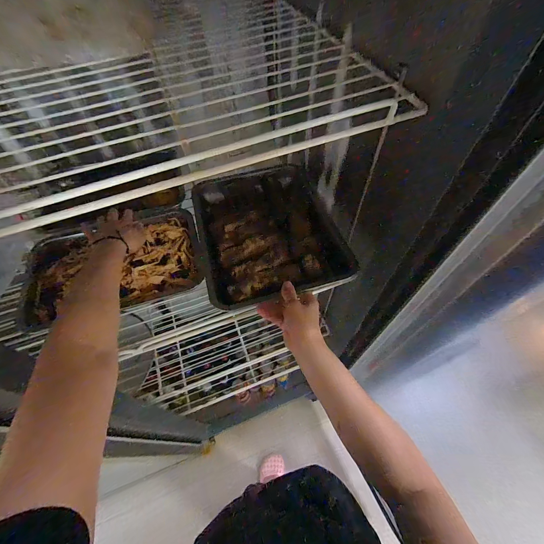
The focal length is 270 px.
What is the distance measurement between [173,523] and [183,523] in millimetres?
35

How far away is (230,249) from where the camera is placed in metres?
0.514

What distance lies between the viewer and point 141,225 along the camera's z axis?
0.554m

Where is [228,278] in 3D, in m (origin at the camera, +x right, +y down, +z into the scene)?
(-0.075, 0.011, 0.471)

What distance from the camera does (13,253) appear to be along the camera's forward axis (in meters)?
0.501

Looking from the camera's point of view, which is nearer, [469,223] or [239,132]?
[469,223]

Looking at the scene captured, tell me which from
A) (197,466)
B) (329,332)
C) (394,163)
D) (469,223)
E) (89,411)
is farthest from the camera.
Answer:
(197,466)

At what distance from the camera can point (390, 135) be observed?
350 millimetres

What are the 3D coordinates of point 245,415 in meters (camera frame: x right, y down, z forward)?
(-0.115, 0.620, 1.170)

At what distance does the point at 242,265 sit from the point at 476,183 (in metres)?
0.348

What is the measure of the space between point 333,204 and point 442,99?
0.877 feet

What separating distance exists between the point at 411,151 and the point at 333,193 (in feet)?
0.668

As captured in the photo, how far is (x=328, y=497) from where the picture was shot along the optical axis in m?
0.471

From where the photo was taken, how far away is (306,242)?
1.704 feet

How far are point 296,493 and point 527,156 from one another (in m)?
0.558

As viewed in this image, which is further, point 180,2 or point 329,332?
point 329,332

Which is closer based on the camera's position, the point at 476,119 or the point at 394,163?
the point at 476,119

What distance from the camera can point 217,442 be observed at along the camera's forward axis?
3.790 ft

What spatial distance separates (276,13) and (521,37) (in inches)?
18.25

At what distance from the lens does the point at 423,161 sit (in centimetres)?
31.9

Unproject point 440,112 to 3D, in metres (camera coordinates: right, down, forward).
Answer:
(0.175, -0.166, 0.281)

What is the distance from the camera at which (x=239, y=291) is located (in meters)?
0.454

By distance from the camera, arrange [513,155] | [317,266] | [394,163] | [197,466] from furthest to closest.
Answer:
[197,466], [317,266], [394,163], [513,155]
